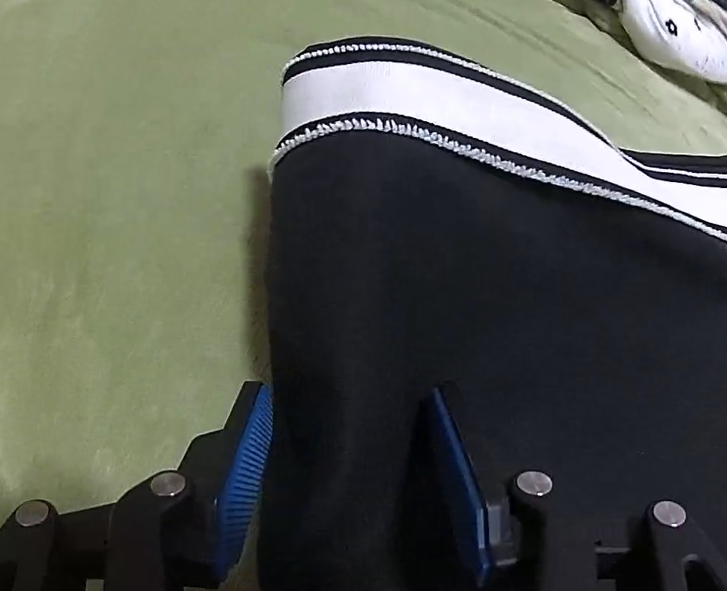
how far apart the spot at (x=529, y=68) and the spot at (x=298, y=8)
Give it in mm. A rough figure will do. Write numbers in words.
Two hundred seven millimetres.

Quick sanity check: the spot at (x=88, y=78) more than 90 millimetres out from the camera? (Y/N)
Y.

how far away is the spot at (x=652, y=283) from the camera in this shot
Give it in mm. A rough figure will do. Write numbers in words.
One hundred sixty-five millimetres.

How far away from the viewer does the spot at (x=397, y=107) sit, in mm? A rough figure will do. Write numbers in words.
One hundred forty-five millimetres.

Looking at this photo, is the spot at (x=591, y=321) or the spot at (x=298, y=8) farther from where the picture was taken?
The spot at (x=298, y=8).

depth of the spot at (x=529, y=68)
Give it in mm. A rough figure will do. Write numbers in words.
Three hundred sixty-four millimetres.

